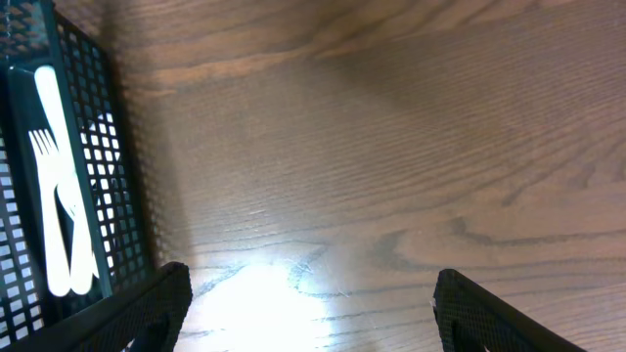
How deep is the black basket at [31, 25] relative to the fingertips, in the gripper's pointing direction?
22.0 centimeters
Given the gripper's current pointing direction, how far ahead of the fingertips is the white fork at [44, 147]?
20.8 centimeters
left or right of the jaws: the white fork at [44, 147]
left
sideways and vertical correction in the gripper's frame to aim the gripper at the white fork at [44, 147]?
left 25.3 centimeters, down 2.9 centimeters
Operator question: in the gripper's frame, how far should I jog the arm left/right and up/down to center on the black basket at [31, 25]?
left 23.6 centimeters, up 7.5 centimeters
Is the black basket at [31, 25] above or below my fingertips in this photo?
above
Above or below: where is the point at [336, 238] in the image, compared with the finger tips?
above
